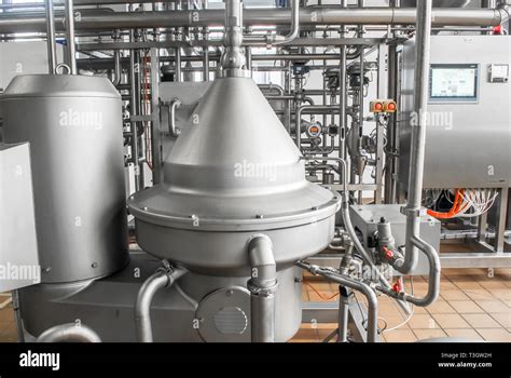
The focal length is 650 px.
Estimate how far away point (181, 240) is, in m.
2.166
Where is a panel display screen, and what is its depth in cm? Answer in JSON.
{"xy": [454, 82], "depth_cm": 425.3}
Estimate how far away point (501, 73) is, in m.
4.253
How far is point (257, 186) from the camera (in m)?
2.214
